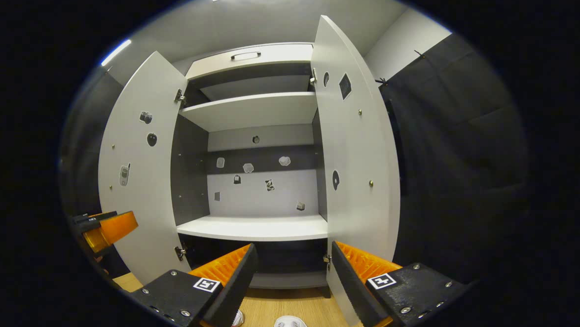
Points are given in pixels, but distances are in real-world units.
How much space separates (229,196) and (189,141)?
0.326 metres

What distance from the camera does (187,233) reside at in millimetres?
373

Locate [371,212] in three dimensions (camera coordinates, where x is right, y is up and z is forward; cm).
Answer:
(9.8, -6.6, 16.2)

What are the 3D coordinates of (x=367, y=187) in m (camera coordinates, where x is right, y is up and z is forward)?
(0.096, -0.033, 0.176)

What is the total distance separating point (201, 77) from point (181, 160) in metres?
0.371

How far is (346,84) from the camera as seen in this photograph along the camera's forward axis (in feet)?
0.690

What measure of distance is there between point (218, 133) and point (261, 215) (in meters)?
0.484

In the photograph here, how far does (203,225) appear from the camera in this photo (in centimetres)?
44.8

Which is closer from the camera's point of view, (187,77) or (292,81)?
(187,77)

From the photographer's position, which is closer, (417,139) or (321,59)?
(321,59)

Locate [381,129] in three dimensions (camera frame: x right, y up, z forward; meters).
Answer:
(0.096, 0.042, 0.141)

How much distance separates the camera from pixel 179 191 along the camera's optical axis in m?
0.448

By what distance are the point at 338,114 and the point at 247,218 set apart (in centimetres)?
54.4

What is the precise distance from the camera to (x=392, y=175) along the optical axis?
13.2 centimetres

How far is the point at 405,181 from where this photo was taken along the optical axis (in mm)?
759

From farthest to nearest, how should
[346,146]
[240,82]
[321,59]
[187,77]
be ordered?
1. [240,82]
2. [187,77]
3. [321,59]
4. [346,146]

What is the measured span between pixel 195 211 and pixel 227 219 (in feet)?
0.460

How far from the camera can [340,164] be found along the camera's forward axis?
275mm

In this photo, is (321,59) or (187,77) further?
(187,77)

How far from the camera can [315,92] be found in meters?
0.420

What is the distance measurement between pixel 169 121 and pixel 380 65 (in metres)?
2.067

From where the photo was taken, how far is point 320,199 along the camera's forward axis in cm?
60.1

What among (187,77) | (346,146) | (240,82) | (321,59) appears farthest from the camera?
(240,82)
